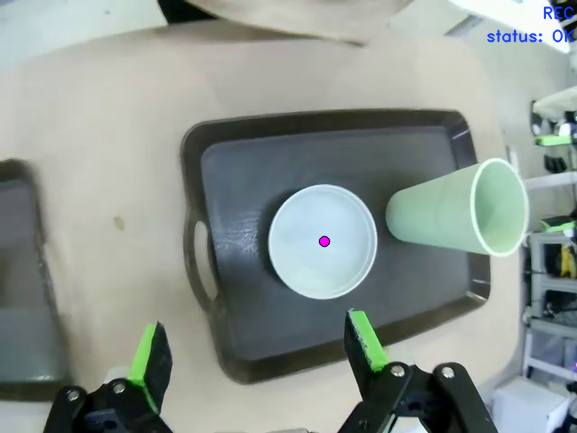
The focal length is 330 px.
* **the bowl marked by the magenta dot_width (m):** 0.114
